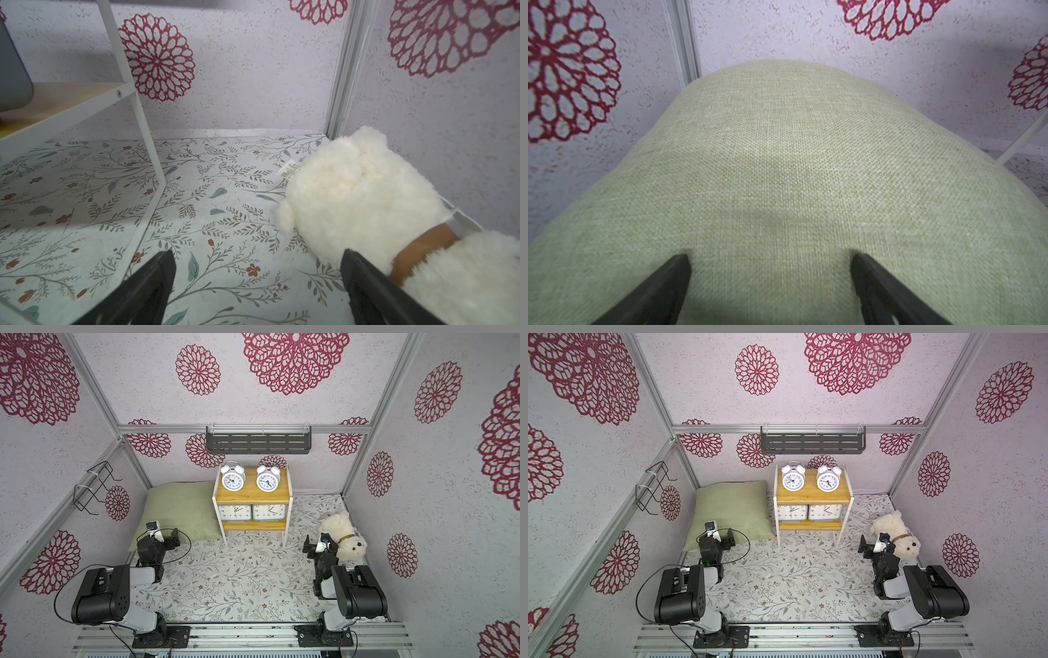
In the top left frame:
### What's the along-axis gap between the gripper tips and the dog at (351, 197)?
~8.6 centimeters.

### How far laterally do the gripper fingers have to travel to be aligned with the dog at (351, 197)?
9.3 centimeters right.

